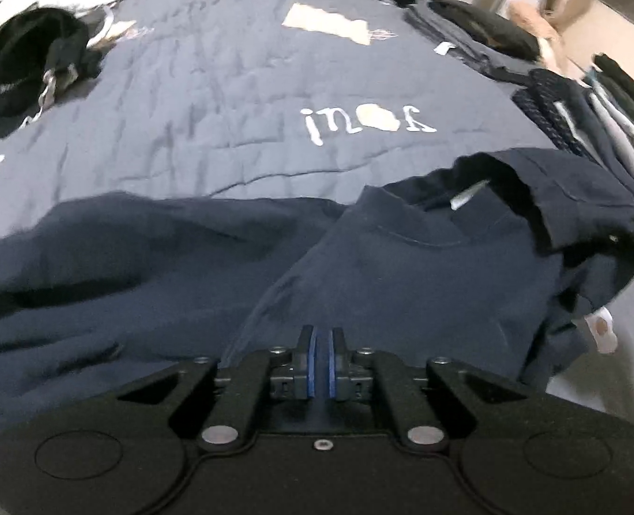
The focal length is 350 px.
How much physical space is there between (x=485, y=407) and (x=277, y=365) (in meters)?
0.060

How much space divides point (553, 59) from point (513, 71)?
594 mm

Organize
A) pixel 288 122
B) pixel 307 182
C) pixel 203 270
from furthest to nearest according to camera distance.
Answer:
pixel 288 122 → pixel 307 182 → pixel 203 270

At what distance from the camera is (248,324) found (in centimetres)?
20.2

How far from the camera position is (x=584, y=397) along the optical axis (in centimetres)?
23.5

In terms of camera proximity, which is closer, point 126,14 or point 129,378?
point 129,378

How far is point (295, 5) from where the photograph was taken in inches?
26.60

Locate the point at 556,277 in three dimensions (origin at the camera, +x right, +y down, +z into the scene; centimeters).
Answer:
(16.4, 1.5, 19.9)

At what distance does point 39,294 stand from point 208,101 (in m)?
0.285

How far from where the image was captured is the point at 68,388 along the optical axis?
159 millimetres

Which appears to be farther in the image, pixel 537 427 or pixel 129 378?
pixel 129 378

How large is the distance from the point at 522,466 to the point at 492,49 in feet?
2.863

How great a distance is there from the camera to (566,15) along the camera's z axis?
99.5cm

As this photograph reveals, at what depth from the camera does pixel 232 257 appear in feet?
0.792

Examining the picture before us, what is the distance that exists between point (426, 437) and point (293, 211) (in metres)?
0.220

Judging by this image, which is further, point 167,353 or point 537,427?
point 167,353

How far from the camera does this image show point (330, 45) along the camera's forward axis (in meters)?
0.551

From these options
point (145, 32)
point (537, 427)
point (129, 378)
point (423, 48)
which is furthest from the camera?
point (423, 48)

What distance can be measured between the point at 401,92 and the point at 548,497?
544mm

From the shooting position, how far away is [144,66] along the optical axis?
1.292 ft

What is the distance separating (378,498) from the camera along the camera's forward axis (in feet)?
0.146

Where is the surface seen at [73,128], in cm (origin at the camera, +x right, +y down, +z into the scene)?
(-26.8, -13.8, 29.6)

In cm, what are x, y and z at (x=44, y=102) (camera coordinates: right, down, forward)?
(-33.3, -18.5, 29.7)
